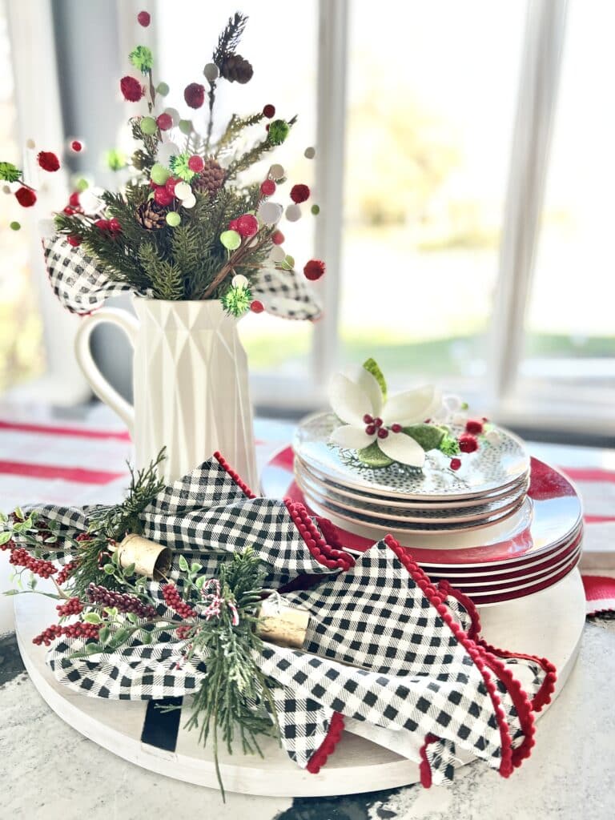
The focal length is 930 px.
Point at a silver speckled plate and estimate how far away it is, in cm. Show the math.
Position in the image: (407, 478)
Opposite edges: (296, 453), (524, 475)
Apparent size = √((524 - 296)² + (475 - 453)²) = 229 px
Actual size ≈ 21.0 cm
Depth = focal length × actual size / apparent size = 930 × 21.0 / 229 = 85.3 cm
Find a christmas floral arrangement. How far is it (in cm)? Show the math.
Position in the image: (401, 420)
Opposite edges: (331, 403), (496, 442)
Apparent size = √((496 - 331)² + (442 - 403)²) = 170 px
Actual size ≈ 16.2 cm
Depth = focal length × actual size / apparent size = 930 × 16.2 / 170 = 88.6 cm
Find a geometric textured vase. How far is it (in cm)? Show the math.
Position in the image: (180, 383)
Opposite edges: (134, 299), (254, 487)
Apparent size = √((254 - 134)² + (487 - 299)²) = 223 px
Actual size ≈ 20.7 cm
Depth = focal length × actual size / apparent size = 930 × 20.7 / 223 = 86.3 cm
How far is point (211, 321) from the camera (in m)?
0.837
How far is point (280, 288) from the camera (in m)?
0.958
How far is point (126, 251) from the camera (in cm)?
81.8
